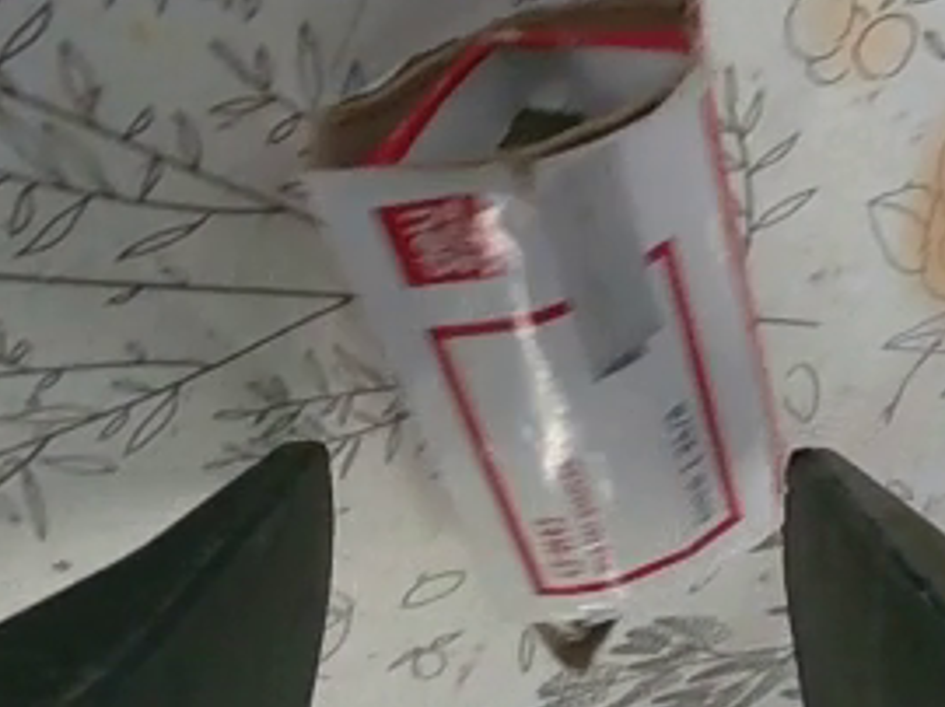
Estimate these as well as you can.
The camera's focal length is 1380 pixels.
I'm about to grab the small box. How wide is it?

0.037 meters

